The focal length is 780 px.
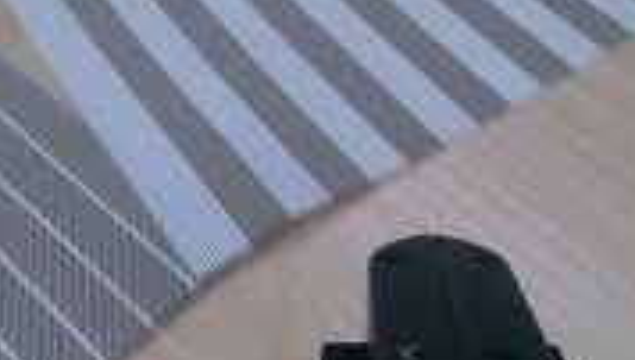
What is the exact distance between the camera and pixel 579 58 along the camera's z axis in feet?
0.70

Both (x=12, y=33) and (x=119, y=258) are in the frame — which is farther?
(x=12, y=33)

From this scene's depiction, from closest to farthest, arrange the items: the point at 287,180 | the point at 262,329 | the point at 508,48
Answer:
the point at 262,329, the point at 287,180, the point at 508,48

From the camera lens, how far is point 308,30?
227 mm

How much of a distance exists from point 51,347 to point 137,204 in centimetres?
4.1

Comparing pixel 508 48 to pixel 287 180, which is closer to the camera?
pixel 287 180

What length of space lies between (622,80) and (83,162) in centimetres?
14.3

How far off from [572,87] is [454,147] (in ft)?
0.12

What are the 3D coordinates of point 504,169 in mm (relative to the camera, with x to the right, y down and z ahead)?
(47, -3, 191)

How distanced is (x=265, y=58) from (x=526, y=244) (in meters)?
0.09

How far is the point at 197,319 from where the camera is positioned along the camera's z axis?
17.2cm

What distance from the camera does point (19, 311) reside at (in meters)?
0.18

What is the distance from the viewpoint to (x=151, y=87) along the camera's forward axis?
0.22 meters

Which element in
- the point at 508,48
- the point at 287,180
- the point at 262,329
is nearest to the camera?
the point at 262,329

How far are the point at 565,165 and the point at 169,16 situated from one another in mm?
123

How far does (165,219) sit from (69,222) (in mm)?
24

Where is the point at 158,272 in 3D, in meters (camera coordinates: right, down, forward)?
(-0.036, 0.022, 0.180)

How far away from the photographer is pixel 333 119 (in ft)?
0.67

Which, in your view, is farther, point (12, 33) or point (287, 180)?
point (12, 33)

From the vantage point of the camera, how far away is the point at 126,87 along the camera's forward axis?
0.22 metres

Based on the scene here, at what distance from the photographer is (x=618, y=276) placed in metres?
0.17

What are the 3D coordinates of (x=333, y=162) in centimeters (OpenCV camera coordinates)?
(0.4, -0.4, 19.7)

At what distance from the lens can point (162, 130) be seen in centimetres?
20.8
